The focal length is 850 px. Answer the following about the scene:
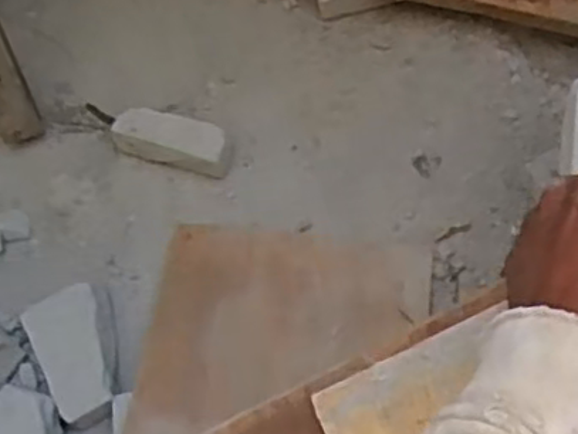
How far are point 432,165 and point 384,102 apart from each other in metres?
0.150

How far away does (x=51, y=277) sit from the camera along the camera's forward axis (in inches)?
59.64

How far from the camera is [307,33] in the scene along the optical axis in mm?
1614

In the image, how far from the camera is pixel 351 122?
1543 mm

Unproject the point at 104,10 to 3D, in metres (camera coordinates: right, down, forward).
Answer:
(-0.360, -0.403, 1.692)

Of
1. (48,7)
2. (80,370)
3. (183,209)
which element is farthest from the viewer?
(48,7)

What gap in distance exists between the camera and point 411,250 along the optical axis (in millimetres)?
1466

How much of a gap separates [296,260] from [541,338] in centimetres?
110.3

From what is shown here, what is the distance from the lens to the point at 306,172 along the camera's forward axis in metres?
1.508

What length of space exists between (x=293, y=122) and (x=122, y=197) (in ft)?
1.098

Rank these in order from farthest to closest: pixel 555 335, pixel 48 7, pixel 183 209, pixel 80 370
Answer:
pixel 48 7 → pixel 183 209 → pixel 80 370 → pixel 555 335

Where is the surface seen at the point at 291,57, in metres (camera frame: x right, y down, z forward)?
(0.006, -0.298, 1.597)

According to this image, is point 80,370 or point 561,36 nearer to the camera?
point 80,370

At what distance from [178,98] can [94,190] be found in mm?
231

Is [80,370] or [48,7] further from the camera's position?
[48,7]

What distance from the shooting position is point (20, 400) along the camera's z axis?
4.638ft

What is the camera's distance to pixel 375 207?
4.862 ft

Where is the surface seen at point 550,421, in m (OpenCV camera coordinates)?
(0.095, 0.074, 0.303)

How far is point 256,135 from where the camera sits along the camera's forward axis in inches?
60.96

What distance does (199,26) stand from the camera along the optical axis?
165.0 centimetres

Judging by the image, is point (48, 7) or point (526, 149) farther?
point (48, 7)

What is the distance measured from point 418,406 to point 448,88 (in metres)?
1.181

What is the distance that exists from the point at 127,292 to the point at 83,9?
59.6 cm
